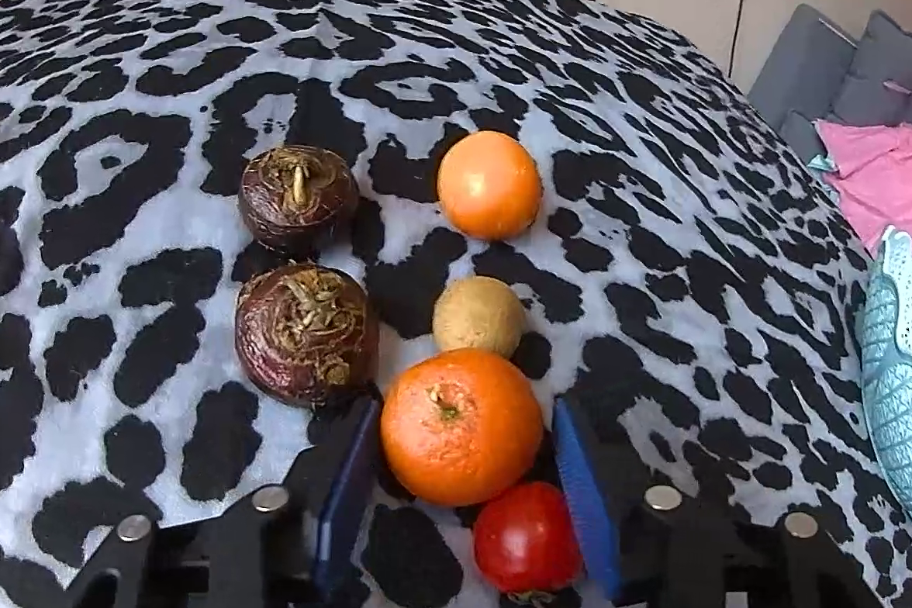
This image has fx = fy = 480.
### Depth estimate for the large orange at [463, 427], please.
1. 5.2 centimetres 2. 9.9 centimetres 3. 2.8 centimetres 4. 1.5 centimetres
2

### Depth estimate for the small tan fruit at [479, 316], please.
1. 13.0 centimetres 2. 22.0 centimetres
1

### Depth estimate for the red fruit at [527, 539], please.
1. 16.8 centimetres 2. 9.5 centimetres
2

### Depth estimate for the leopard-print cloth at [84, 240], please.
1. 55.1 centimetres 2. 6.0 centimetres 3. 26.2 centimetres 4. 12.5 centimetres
4

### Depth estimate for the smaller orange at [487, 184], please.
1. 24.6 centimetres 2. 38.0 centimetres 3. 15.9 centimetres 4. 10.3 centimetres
3

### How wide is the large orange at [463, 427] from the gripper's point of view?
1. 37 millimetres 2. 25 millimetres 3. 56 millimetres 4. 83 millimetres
1

